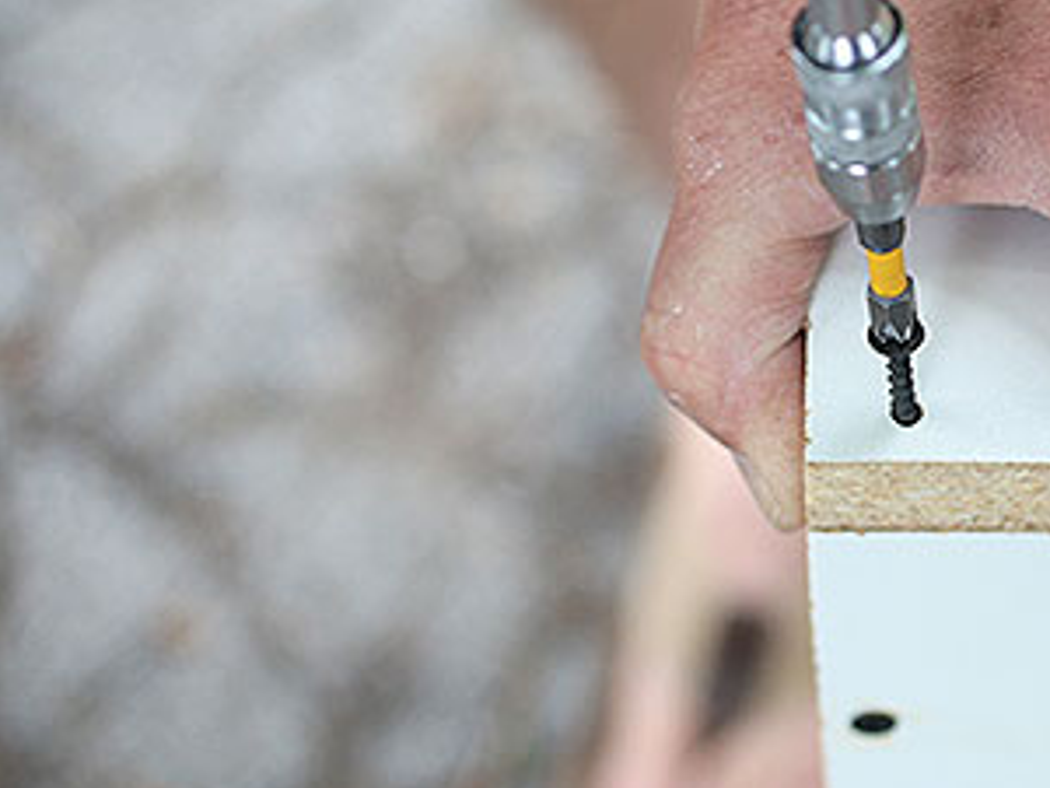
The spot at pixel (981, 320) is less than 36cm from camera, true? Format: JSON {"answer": false}
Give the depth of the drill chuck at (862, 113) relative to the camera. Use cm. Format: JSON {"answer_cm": 41.3}
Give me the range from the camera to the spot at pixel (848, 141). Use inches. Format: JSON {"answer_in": 16.4}
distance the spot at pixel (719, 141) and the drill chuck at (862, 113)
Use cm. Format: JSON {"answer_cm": 5.5}
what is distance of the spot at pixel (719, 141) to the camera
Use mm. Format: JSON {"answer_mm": 463}
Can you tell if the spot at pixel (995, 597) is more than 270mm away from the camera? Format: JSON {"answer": true}
